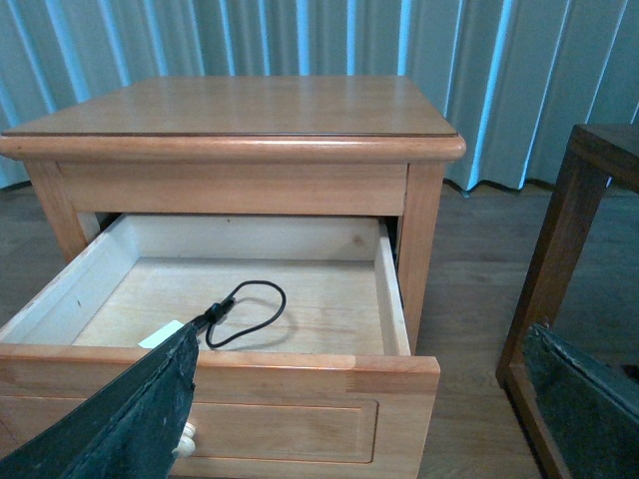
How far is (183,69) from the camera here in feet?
4.196

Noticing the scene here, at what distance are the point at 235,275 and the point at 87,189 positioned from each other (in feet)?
0.652

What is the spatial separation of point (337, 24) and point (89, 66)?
808 mm

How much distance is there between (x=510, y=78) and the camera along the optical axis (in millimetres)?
1252

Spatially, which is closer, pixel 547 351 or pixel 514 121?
pixel 547 351

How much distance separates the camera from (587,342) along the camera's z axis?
81.3 centimetres

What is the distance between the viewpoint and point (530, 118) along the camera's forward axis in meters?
1.283

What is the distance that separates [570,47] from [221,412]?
1.445 meters

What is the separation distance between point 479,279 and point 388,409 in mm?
808

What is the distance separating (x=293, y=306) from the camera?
473 mm

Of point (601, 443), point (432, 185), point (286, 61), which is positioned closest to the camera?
point (601, 443)

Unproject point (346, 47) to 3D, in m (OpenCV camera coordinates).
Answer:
(0.085, -0.626, 1.254)

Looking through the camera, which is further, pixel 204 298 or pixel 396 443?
pixel 204 298

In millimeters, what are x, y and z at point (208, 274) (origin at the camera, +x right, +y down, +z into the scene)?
(-149, 41, 527)

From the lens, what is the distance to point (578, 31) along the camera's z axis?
1181 mm

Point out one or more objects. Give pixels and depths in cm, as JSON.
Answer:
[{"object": "charger", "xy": [216, 312], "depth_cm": 45.9}]

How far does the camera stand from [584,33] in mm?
1173

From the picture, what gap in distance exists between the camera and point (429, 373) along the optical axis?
25.7 centimetres
